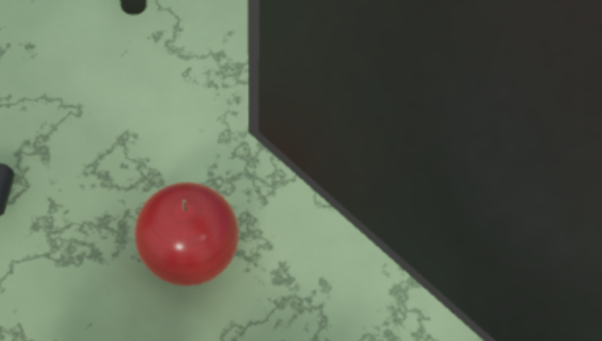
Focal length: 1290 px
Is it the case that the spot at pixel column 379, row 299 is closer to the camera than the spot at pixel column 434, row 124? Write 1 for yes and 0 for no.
0

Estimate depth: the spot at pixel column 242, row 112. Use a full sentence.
Seen from the camera, the spot at pixel column 242, row 112 lies at a depth of 91.0 cm.

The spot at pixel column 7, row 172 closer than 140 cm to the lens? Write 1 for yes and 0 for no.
1

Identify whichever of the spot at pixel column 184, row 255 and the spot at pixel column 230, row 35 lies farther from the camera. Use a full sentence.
Ranking the spot at pixel column 184, row 255 and the spot at pixel column 230, row 35 by depth, the farther comes out as the spot at pixel column 230, row 35.

